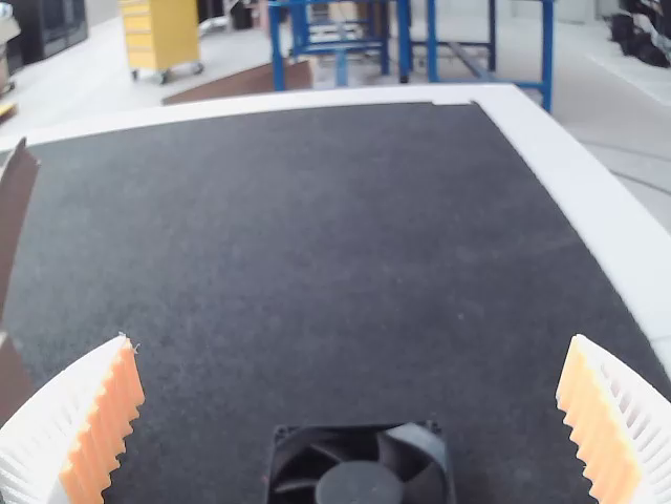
- closer to viewer the point at (643,394) vs the point at (141,469): point at (643,394)
- the point at (88,314) observed depth (centimeters): 46
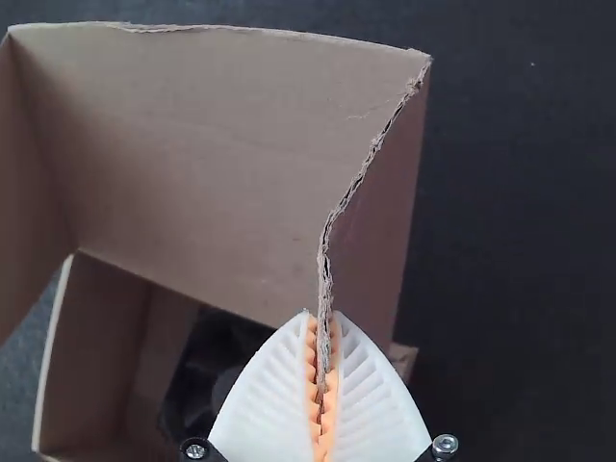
- closer to viewer the point at (84,202) vs the point at (450,116): point at (84,202)
- the point at (432,49) observed depth (centimeters): 31
